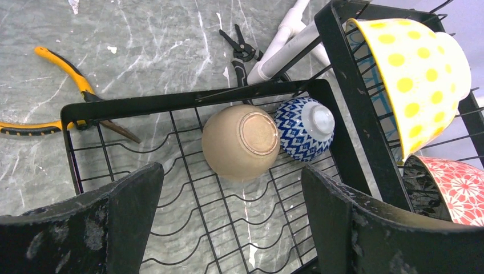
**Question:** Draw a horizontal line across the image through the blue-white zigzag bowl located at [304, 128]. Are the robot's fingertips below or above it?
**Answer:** The robot's fingertips appear below the blue-white zigzag bowl located at [304, 128] in the image.

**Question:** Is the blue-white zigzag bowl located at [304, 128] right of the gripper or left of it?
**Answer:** Should be right.

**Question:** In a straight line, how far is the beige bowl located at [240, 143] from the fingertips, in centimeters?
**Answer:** roughly 15.8 cm

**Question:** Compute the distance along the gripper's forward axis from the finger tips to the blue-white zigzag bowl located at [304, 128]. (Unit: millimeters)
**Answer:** About 177 mm, forward only.

